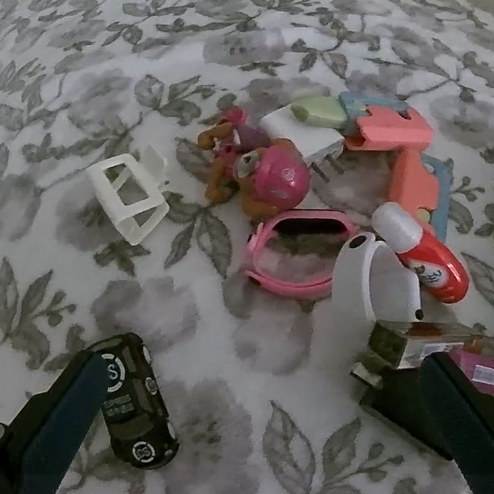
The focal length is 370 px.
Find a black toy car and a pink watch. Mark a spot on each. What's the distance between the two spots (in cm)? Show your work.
Black toy car: at (134, 409), depth ≈ 15.7 cm
Pink watch: at (290, 273), depth ≈ 21.2 cm
Difference across the image ≈ 9.9 cm
Depth difference = 21.2 - 15.7 = 5.5 cm
Total distance = √(difference across the image² + depth difference²) = √(9.9² + 5.5²) = 11.3 cm
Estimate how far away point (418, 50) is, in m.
0.301
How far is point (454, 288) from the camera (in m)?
0.186
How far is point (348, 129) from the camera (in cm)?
22.3
